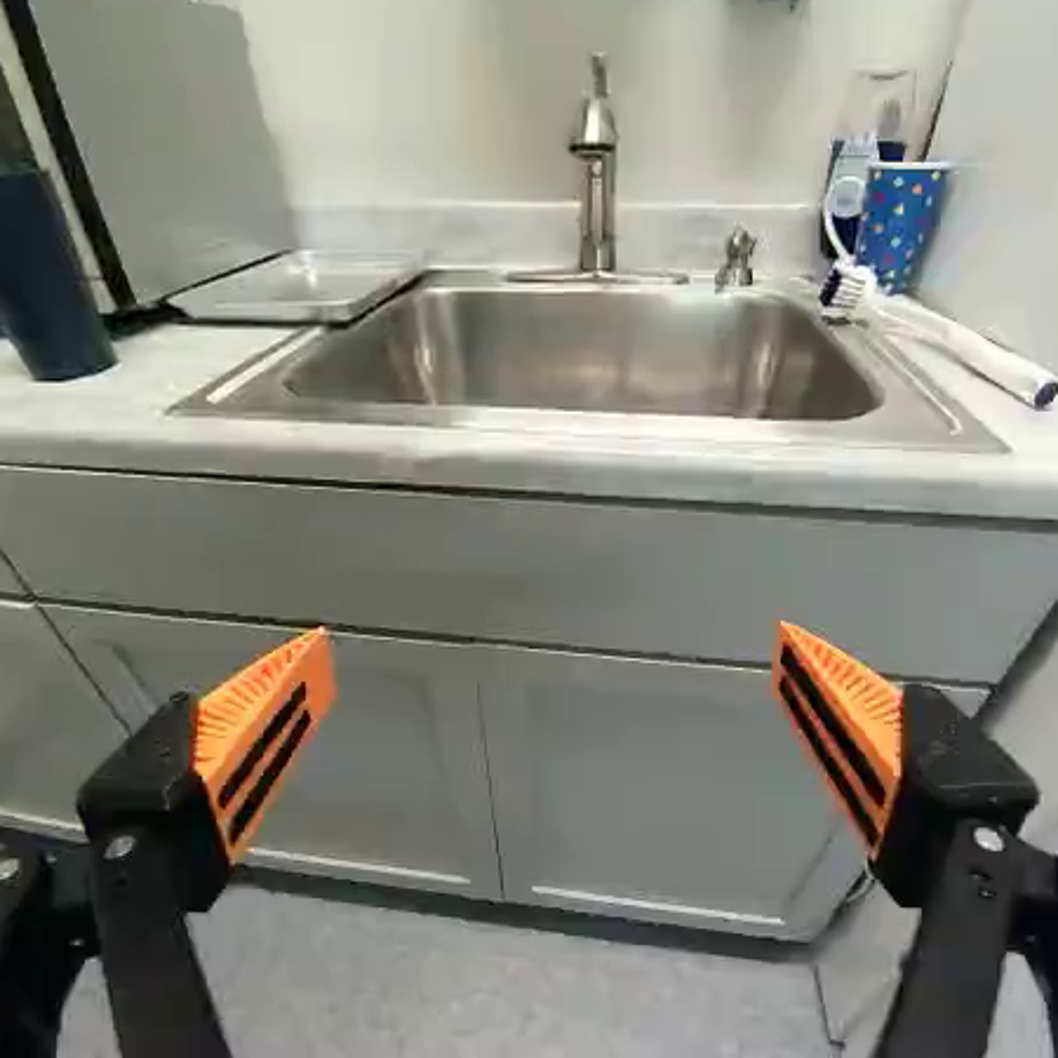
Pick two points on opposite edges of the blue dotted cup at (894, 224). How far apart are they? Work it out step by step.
Real size: about 8.2 cm
Opposite edges: (860, 219), (932, 230)
Size in pixels = sqrt((932 - 860)^2 + (230 - 219)^2) = 73 px
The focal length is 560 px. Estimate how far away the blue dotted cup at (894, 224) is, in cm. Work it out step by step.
Distance = focal length * real size / size in pixels = 560 * 8.2 / 73 = 62.9 cm
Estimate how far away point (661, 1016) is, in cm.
75.5
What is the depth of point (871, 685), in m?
0.144
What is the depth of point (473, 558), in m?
0.449
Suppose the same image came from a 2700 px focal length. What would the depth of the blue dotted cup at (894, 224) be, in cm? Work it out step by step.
Distance = focal length * real size / size in pixels = 2700 * 8.2 / 73 = 303.3 cm
